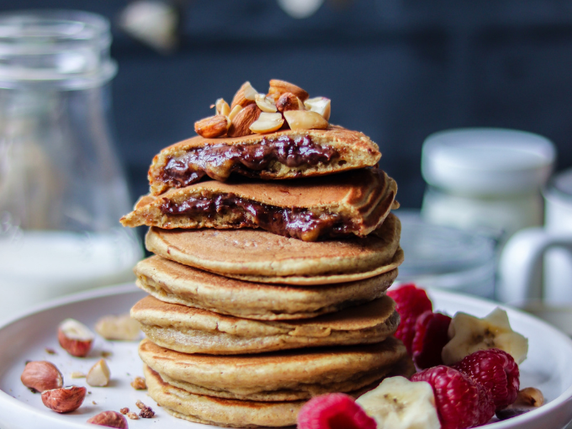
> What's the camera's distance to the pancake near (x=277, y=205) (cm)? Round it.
33 centimetres
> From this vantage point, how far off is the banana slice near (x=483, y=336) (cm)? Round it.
36 centimetres
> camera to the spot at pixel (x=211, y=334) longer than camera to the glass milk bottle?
no
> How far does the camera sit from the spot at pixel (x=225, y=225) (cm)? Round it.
34 centimetres
